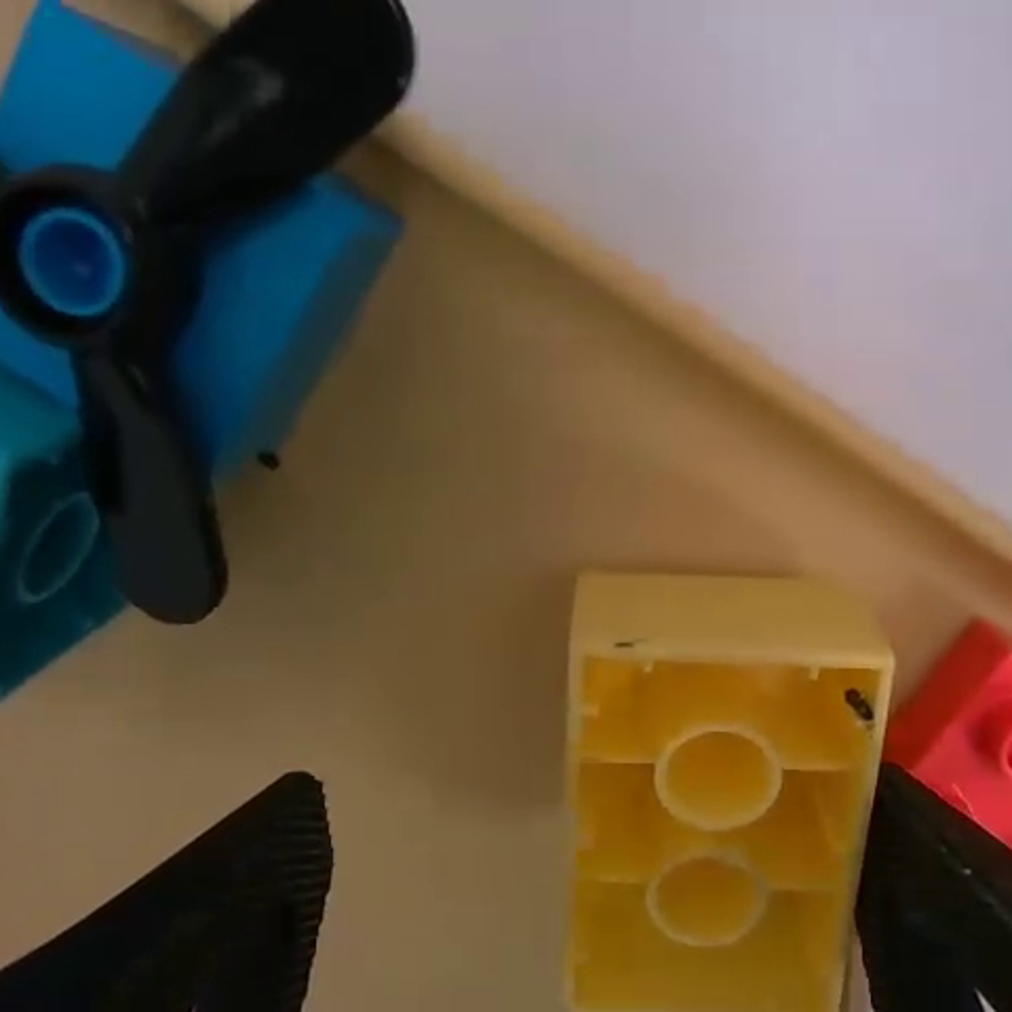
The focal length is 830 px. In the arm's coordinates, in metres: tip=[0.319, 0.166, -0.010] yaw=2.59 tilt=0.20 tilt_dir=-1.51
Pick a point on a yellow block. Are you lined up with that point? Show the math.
Yellow block: at (713, 791)
Where the gripper would land: (589, 812)
Error right in the image: about 0.014 m
Error up in the image: about 0.008 m
Image right, in the arm's axes = (cos(yaw), sin(yaw)) = (cos(2.59), sin(2.59)) = (-0.852, 0.524)
Image up, in the arm's axes = (-sin(yaw), cos(yaw)) = (-0.524, -0.852)
Move = error right * image right + error up * image up = 0.014 * (-0.852, 0.524) + 0.008 * (-0.524, -0.852) = (-0.016, 0.001) m
New position = tip + move = (0.319, 0.166) + (-0.016, 0.001) = (0.303, 0.167) m
Distance to move = sqrt((-0.016)^2 + 0.001^2) = 0.016 m
Lined up (within 0.02 m)? 0.016 < 0.02, so yes
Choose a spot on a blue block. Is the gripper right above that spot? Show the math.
Blue block: at (51, 95)
Where the gripper would land: (589, 812)
Error right in the image: about -0.047 m
Error up in the image: about 0.075 m
Image right, in the arm's axes = (cos(yaw), sin(yaw)) = (cos(2.59), sin(2.59)) = (-0.852, 0.524)
Image up, in the arm's axes = (-sin(yaw), cos(yaw)) = (-0.524, -0.852)
Move = error right * image right + error up * image up = -0.047 * (-0.852, 0.524) + 0.075 * (-0.524, -0.852) = (0.001, -0.089) m
New position = tip + move = (0.319, 0.166) + (0.001, -0.089) = (0.320, 0.077) m
Distance to move = sqrt(0.001^2 + (-0.089)^2) = 0.089 m
Lined up (within 0.02 m)? 0.089 >= 0.02, so no
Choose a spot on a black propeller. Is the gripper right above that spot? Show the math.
Black propeller: at (167, 382)
Where the gripper would land: (589, 812)
Error right in the image: about -0.040 m
Error up in the image: about 0.050 m
Image right, in the arm's axes = (cos(yaw), sin(yaw)) = (cos(2.59), sin(2.59)) = (-0.852, 0.524)
Image up, in the arm's axes = (-sin(yaw), cos(yaw)) = (-0.524, -0.852)
Move = error right * image right + error up * image up = -0.040 * (-0.852, 0.524) + 0.050 * (-0.524, -0.852) = (0.008, -0.064) m
New position = tip + move = (0.319, 0.166) + (0.008, -0.064) = (0.327, 0.102) m
Distance to move = sqrt(0.008^2 + (-0.064)^2) = 0.064 m
Lined up (within 0.02 m)? 0.064 >= 0.02, so no
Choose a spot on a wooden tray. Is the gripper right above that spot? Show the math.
Wooden tray: at (454, 507)
Where the gripper would land: (589, 812)
Error right in the image: about -0.019 m
Error up in the image: about 0.032 m
Image right, in the arm's axes = (cos(yaw), sin(yaw)) = (cos(2.59), sin(2.59)) = (-0.852, 0.524)
Image up, in the arm's axes = (-sin(yaw), cos(yaw)) = (-0.524, -0.852)
Move = error right * image right + error up * image up = -0.019 * (-0.852, 0.524) + 0.032 * (-0.524, -0.852) = (-0.001, -0.037) m
New position = tip + move = (0.319, 0.166) + (-0.001, -0.037) = (0.318, 0.129) m
Distance to move = sqrt((-0.001)^2 + (-0.037)^2) = 0.037 m
Lined up (within 0.02 m)? 0.037 >= 0.02, so no
